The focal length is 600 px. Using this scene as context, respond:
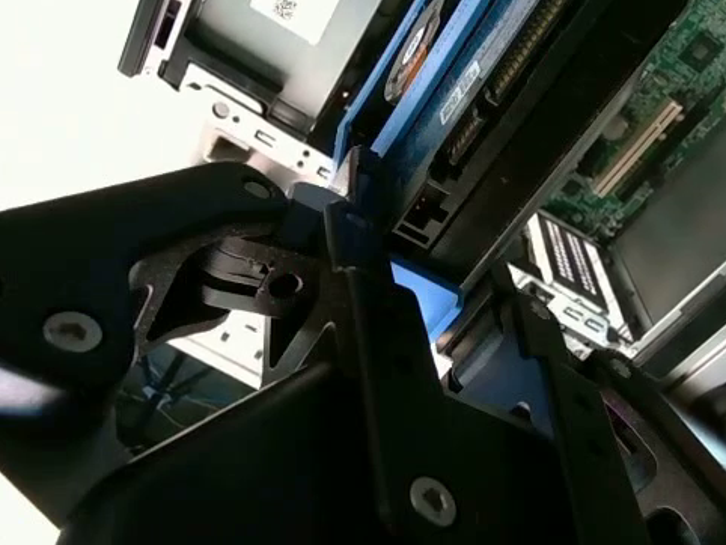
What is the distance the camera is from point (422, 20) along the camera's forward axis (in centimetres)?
19.1

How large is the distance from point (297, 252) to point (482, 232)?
0.145 ft

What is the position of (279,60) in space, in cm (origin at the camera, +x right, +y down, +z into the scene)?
(-4.3, -11.0, 30.7)

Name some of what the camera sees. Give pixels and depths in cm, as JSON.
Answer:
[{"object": "disk", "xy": [500, 48], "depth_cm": 11.7}]

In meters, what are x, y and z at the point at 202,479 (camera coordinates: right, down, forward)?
(-0.017, 0.022, 0.064)

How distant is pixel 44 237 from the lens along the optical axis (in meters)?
0.078

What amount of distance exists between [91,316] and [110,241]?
0.015 m

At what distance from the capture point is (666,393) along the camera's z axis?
0.584 m

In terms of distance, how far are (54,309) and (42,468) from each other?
0.71 inches

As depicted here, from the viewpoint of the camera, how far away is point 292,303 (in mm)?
114

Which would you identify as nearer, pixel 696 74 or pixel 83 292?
pixel 83 292

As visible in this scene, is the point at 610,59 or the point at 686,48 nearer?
the point at 610,59

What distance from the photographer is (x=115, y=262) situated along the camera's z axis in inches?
3.17

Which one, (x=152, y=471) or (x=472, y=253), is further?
(x=472, y=253)

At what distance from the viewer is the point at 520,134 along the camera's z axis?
0.121m

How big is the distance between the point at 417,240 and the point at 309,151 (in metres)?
0.194

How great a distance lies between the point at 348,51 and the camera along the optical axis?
0.986ft

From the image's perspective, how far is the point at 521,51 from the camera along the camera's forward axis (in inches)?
4.52
